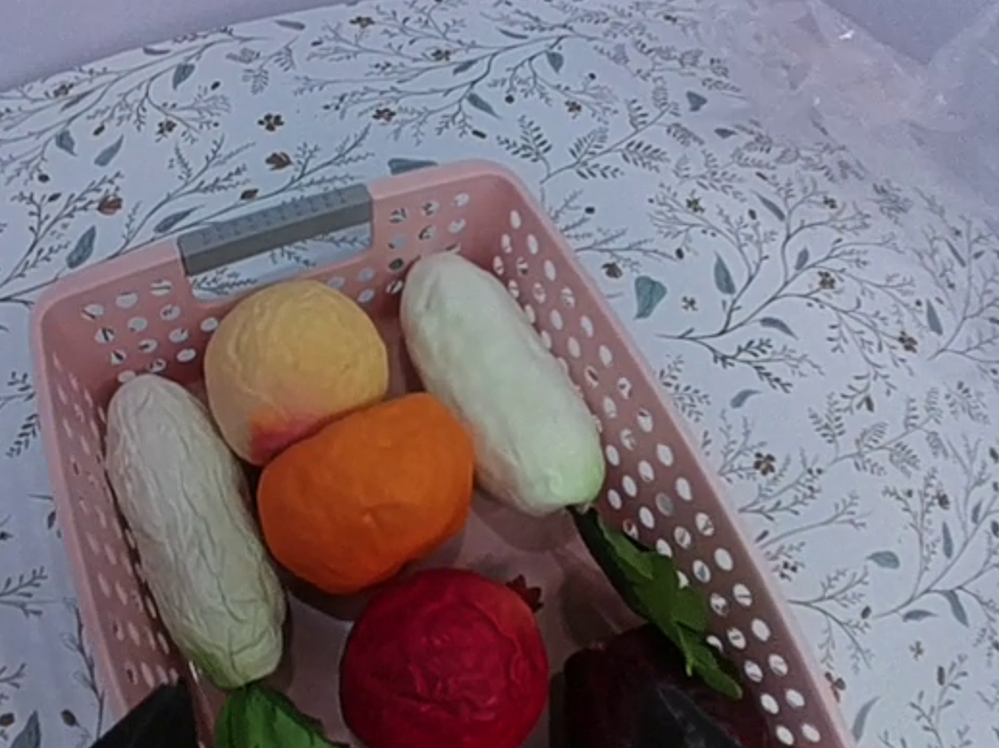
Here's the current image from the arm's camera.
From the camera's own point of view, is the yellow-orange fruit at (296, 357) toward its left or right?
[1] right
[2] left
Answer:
[2]
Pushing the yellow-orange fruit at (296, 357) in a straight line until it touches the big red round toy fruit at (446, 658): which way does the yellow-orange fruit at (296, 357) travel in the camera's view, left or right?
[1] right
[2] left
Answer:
[1]
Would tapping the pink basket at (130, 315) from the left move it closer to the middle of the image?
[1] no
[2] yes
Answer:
[2]
